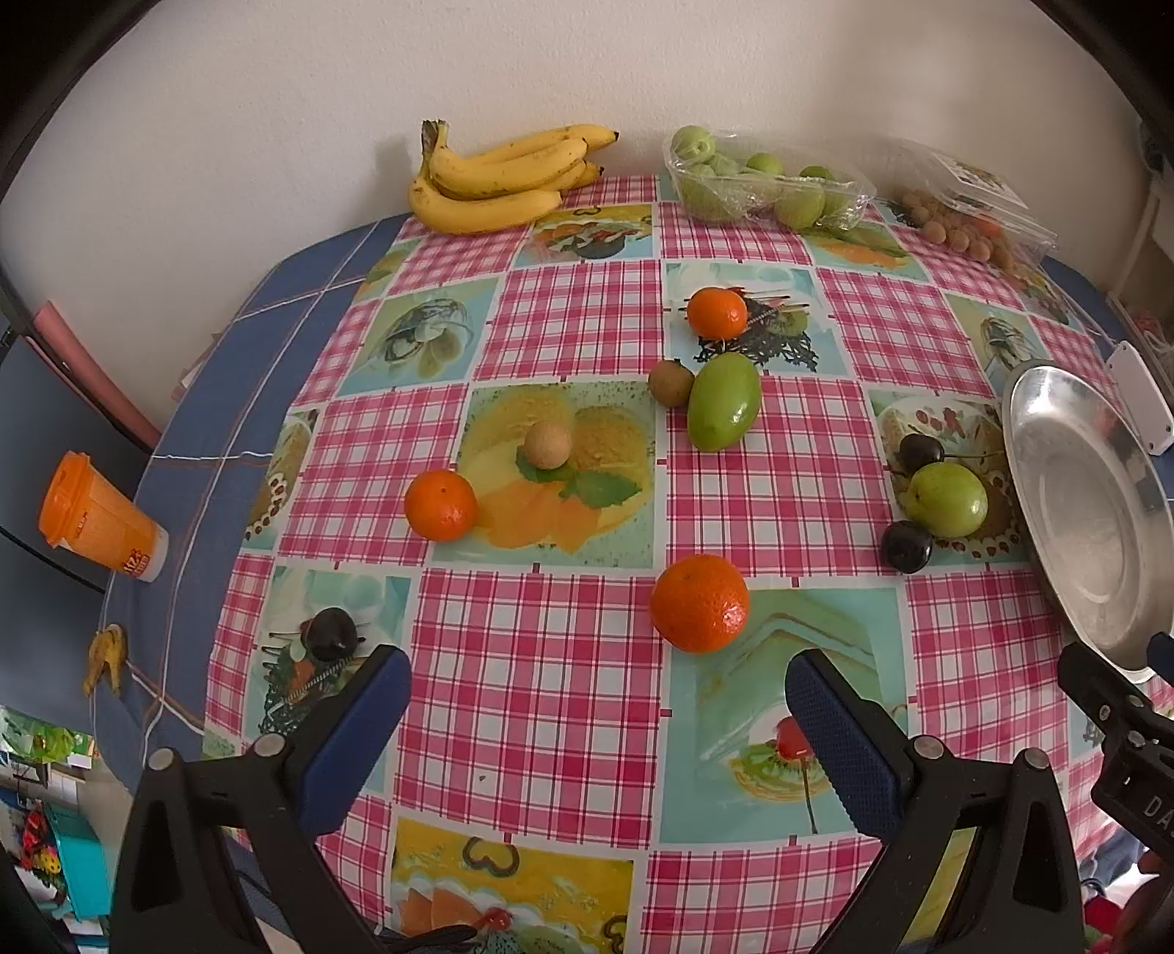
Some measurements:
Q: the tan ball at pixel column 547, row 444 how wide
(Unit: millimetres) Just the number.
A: 25
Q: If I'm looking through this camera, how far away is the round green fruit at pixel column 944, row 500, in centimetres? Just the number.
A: 16.6
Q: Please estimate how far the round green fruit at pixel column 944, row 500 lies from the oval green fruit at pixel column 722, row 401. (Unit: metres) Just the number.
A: 0.121
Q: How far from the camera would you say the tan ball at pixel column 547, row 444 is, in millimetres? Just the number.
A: 223
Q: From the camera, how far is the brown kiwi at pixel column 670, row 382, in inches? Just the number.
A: 9.0
